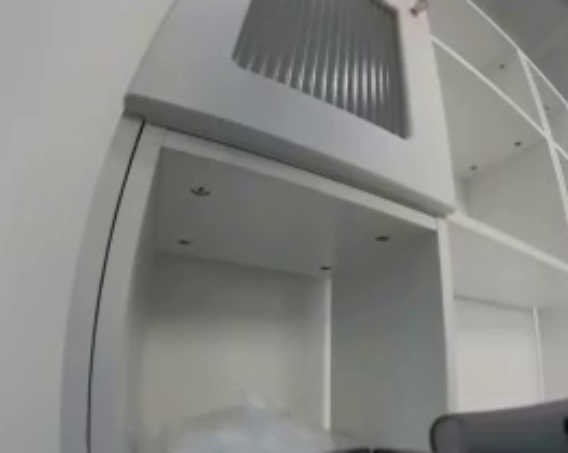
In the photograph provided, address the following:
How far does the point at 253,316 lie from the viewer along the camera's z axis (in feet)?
1.45

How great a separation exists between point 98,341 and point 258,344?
0.29m

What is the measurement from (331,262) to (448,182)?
18.0 centimetres

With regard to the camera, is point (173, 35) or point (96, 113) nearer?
point (173, 35)

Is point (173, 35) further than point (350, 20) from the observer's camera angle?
No

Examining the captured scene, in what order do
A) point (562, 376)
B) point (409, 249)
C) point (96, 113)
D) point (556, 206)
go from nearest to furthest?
1. point (409, 249)
2. point (96, 113)
3. point (556, 206)
4. point (562, 376)

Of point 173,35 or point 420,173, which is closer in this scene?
point 173,35

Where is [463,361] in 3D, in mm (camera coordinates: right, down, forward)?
(361, 272, 557)

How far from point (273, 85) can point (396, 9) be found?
0.927ft

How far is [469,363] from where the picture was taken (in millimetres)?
561

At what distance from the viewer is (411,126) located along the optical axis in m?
0.32

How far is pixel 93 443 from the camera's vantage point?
0.15 m

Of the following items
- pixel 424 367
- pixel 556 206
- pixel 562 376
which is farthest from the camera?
pixel 562 376

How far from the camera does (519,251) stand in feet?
1.21

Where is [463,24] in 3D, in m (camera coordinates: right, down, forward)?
(0.402, -0.514, 0.675)

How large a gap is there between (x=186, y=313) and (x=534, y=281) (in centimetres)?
59.6

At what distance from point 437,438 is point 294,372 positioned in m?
0.33

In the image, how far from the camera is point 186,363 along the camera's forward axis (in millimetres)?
391

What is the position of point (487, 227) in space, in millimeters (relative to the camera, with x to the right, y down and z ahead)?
(242, -6, 345)

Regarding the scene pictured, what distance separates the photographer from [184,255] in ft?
1.40

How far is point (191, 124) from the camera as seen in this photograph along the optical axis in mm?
231

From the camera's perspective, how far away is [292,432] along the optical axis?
7.66 inches

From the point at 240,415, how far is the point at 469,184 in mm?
769
